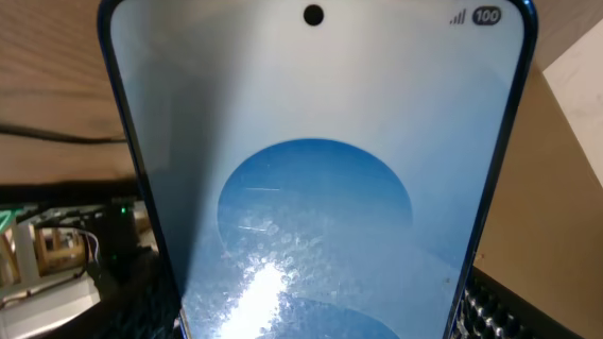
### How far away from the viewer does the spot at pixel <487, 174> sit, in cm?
6.9 cm.

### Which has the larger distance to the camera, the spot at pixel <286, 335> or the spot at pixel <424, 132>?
The spot at pixel <286, 335>.

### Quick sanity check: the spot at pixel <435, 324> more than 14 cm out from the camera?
No.

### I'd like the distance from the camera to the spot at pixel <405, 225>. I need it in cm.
7.5 cm.

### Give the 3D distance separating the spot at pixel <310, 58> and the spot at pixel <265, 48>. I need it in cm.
0.8 cm.

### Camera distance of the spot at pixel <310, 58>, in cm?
6.1 cm.

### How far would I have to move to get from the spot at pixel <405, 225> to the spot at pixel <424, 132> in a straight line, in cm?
2.2 cm.

